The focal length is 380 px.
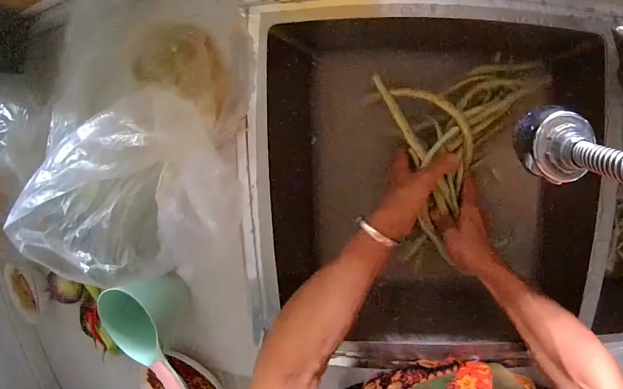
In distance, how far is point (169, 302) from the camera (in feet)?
1.59

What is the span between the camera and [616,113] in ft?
0.96

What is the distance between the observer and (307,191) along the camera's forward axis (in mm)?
544

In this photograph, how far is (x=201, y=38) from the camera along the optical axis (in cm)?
37.7

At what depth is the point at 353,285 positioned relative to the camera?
0.38 metres

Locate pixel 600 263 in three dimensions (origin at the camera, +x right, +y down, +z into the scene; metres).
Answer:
(0.319, 0.081, 0.327)

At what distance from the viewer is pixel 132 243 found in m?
0.33

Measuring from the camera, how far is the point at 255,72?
1.263 ft

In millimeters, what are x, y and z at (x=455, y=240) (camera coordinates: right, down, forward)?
(174, 58, 435)

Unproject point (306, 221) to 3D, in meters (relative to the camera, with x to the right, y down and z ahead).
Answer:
(-0.007, 0.038, 0.550)

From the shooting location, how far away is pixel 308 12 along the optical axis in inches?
14.21

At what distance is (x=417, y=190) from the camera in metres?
0.41

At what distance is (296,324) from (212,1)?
0.35 m
